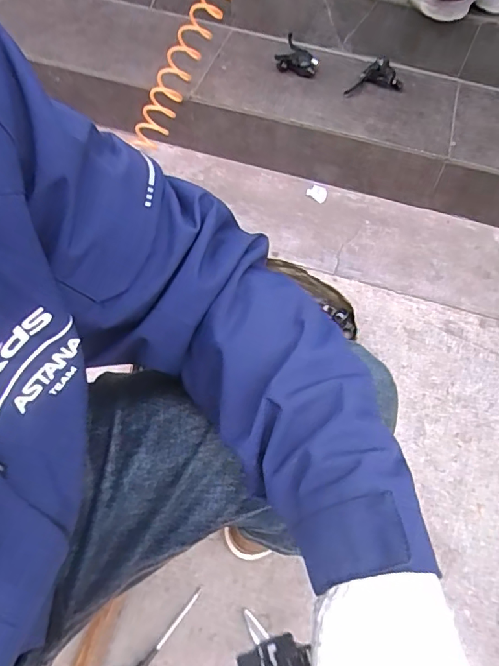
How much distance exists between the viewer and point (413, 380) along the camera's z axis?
0.892 m

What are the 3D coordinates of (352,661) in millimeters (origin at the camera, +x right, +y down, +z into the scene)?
(48, 150, 223)

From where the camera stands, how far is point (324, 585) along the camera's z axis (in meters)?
0.240

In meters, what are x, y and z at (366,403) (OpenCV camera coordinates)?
(0.074, 0.043, 0.296)

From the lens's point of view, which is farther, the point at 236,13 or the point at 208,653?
the point at 236,13

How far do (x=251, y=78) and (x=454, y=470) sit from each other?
0.993 m

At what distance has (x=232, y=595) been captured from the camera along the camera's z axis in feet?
2.498

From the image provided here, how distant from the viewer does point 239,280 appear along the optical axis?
0.329m

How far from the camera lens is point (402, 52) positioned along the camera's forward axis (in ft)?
3.325

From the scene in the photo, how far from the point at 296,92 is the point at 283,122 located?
124mm

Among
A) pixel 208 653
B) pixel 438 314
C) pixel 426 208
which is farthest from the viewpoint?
pixel 426 208

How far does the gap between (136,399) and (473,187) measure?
88.5cm

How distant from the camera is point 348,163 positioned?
3.481 feet

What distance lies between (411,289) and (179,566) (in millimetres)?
682

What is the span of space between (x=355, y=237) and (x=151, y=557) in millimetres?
828

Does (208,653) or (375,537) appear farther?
(208,653)

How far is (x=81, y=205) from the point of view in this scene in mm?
257

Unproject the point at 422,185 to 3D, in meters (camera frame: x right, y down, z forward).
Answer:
(0.391, -0.332, 1.021)

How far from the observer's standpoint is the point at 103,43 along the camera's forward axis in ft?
3.807

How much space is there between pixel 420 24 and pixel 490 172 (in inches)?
13.98

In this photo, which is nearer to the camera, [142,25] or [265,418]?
[265,418]

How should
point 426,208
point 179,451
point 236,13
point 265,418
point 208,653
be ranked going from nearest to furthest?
point 265,418 → point 179,451 → point 208,653 → point 426,208 → point 236,13

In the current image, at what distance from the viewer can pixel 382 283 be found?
997 millimetres
